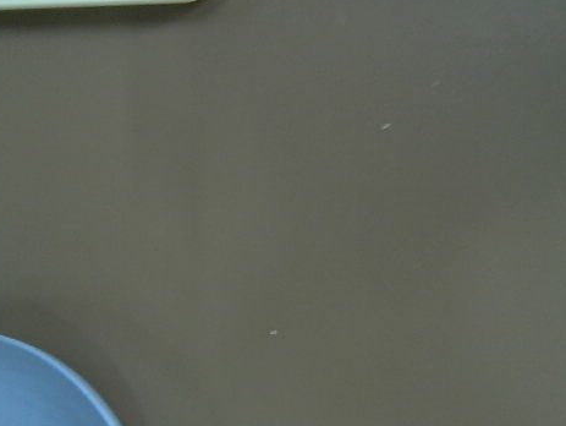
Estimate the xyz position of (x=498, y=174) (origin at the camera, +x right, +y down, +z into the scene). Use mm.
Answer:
(111, -20, 295)

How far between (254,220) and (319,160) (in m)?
0.050

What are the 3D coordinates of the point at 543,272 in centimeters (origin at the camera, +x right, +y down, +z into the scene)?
(13.3, 3.0, 28.9)

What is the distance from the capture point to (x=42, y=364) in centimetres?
32.7

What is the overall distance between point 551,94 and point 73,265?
0.935 ft

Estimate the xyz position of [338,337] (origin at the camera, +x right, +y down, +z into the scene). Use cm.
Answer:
(3.0, 6.9, 31.1)

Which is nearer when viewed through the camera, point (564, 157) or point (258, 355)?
point (564, 157)

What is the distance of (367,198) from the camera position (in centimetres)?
30.8

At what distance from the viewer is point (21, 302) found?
0.352 meters

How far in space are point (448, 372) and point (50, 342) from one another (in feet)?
0.778

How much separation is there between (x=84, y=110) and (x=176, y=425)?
19.6cm

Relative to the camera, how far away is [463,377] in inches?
11.70

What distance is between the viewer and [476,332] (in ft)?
0.971

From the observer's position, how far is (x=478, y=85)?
297 millimetres

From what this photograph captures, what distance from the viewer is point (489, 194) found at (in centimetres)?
29.5

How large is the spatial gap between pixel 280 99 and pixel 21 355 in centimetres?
21.4

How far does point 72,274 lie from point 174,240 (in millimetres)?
70

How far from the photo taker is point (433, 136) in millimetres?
301

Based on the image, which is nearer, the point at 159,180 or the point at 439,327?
the point at 439,327

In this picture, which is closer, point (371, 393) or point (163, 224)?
point (371, 393)

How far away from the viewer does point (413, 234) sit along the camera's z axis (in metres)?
0.303
